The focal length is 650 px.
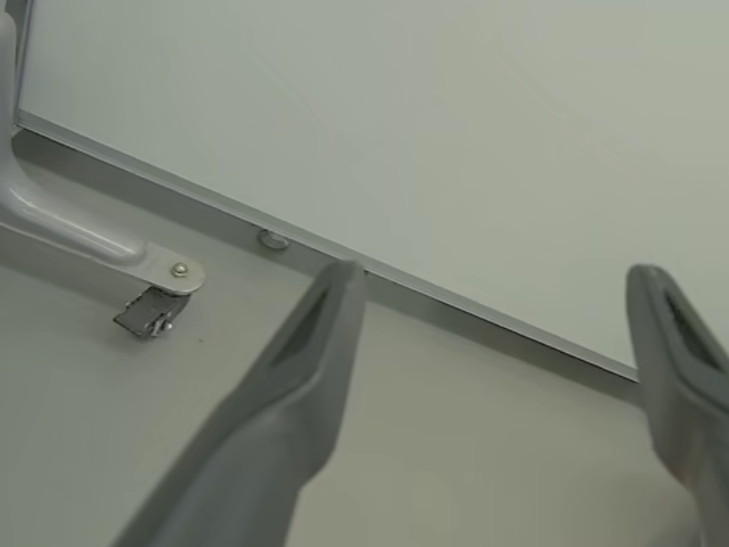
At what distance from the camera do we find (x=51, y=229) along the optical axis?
0.61 metres

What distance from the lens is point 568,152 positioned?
24.92 inches

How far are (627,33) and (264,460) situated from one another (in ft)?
1.92

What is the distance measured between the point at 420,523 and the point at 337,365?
606 mm

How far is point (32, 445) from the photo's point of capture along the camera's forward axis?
22.41 inches

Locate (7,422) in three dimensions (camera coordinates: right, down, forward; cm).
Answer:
(-28.6, 12.0, 57.5)

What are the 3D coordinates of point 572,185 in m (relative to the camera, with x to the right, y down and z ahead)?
(0.223, -0.095, 0.659)

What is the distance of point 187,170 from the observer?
718 millimetres

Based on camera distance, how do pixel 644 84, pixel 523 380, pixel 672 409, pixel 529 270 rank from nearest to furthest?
pixel 672 409 → pixel 644 84 → pixel 529 270 → pixel 523 380

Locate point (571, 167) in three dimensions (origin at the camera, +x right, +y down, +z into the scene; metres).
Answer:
(0.217, -0.111, 0.645)

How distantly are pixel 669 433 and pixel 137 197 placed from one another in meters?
0.79

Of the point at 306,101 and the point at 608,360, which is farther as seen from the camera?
the point at 608,360

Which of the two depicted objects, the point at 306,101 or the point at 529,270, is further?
the point at 529,270

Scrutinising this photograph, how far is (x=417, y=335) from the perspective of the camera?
82.9 cm

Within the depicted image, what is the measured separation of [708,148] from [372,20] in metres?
0.36

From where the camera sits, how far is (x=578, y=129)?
61.6 cm

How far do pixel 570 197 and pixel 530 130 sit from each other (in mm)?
93

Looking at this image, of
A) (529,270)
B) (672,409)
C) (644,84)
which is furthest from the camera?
(529,270)

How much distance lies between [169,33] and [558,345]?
567 mm

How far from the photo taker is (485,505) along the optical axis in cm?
68.8

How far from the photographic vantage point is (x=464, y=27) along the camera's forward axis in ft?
1.87

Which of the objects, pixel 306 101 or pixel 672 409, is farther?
pixel 306 101

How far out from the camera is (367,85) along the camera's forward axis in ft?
2.04
